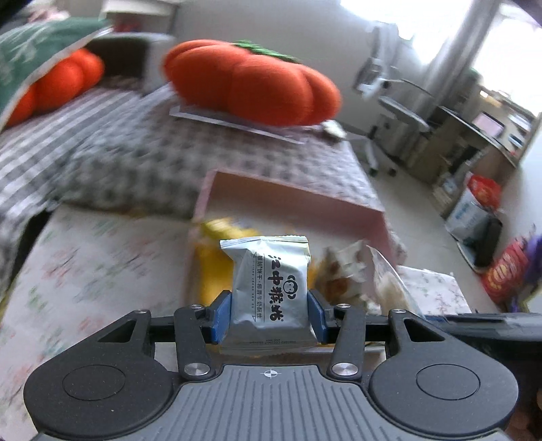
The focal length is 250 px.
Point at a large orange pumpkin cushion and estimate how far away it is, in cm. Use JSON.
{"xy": [258, 84], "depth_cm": 33.4}
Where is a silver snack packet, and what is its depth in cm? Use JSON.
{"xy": [270, 314], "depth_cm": 13.6}
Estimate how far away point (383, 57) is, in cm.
114.6
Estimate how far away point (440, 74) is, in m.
1.46
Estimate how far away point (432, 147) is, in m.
1.81
